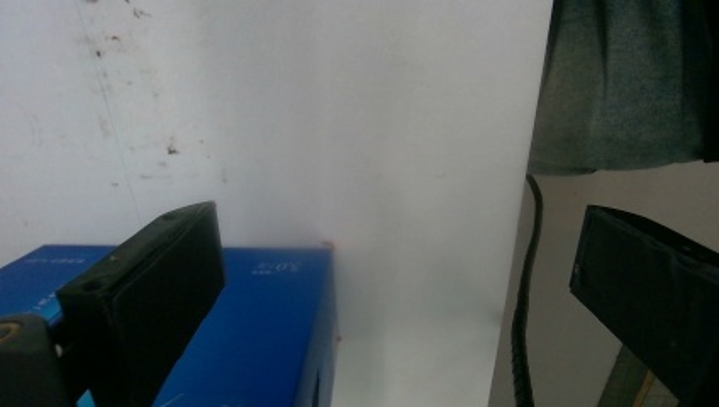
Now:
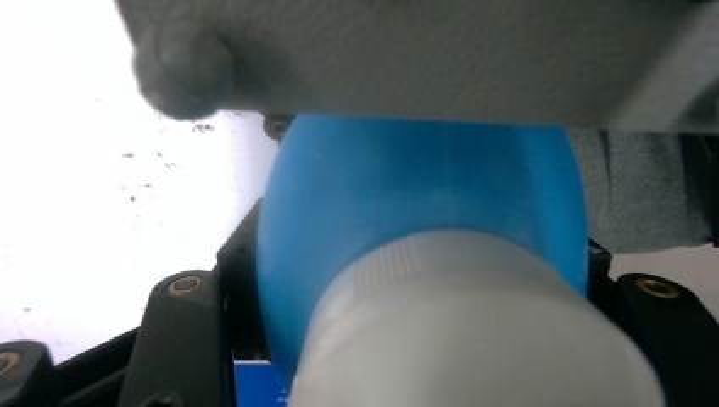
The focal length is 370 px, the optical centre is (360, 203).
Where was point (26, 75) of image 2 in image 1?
out of view
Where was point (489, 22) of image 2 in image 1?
out of view
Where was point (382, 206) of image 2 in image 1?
out of view
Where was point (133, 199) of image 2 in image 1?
[99, 54]
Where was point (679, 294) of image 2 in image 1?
on the gripper
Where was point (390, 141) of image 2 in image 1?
out of view
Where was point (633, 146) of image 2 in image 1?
[632, 42]
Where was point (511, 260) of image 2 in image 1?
out of view
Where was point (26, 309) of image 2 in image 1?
out of view
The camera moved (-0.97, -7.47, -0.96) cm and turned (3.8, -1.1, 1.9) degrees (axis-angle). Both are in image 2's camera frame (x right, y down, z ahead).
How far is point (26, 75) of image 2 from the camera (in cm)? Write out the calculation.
Match in image 1: out of view, so can't triangulate
Estimated depth ≈ 23.8 cm
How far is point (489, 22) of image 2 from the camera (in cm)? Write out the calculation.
Match in image 1: out of view, so can't triangulate
Estimated depth ≈ 3.8 cm
